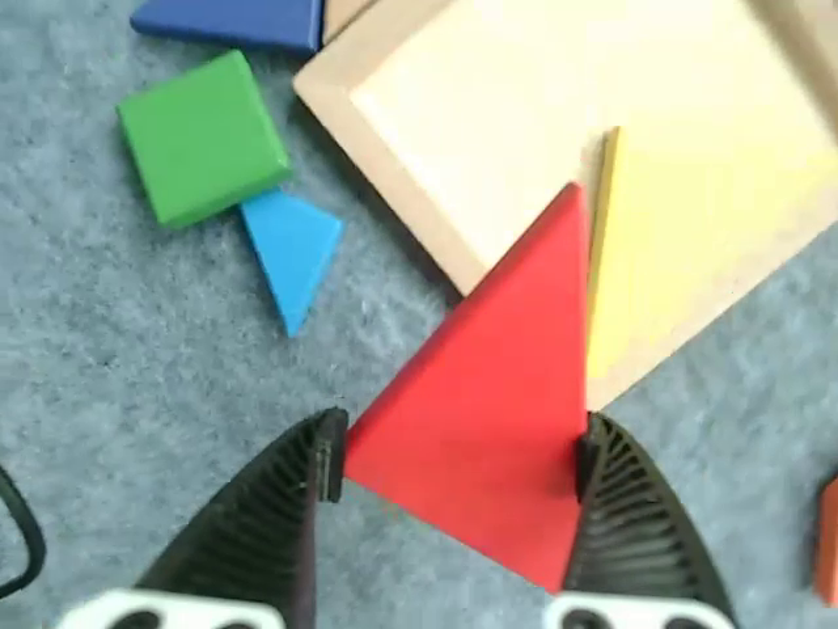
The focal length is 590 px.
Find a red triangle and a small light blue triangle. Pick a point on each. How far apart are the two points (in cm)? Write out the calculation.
Red triangle: at (504, 367), depth ≈ 10.7 cm
Small light blue triangle: at (295, 250), depth ≈ 15.6 cm
Offset across the image ≈ 5.6 cm
Depth offset = 15.6 - 10.7 = 4.9 cm
Total distance = √(offset across the image² + depth offset²) = √(5.6² + 4.9²) = 7.4 cm
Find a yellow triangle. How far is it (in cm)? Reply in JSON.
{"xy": [686, 243], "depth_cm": 15.9}
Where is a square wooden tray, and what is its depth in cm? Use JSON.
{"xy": [393, 125], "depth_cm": 15.8}
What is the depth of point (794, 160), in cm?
15.8
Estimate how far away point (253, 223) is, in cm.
15.5
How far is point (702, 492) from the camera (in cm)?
18.0
